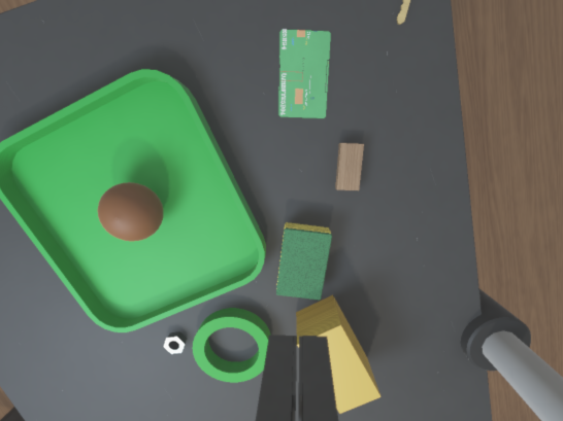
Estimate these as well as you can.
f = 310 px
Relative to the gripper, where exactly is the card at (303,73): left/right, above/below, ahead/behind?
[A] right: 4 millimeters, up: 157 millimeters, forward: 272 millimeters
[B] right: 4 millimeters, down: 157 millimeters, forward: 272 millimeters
A
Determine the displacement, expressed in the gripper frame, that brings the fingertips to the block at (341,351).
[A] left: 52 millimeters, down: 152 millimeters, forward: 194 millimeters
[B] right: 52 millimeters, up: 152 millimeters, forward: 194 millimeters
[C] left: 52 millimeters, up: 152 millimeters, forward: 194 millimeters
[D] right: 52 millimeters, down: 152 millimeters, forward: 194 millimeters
D
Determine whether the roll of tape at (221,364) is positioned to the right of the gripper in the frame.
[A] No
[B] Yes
A
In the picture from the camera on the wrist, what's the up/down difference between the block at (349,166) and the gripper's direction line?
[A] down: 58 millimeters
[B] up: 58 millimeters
B
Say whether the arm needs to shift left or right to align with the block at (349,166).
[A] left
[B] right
B
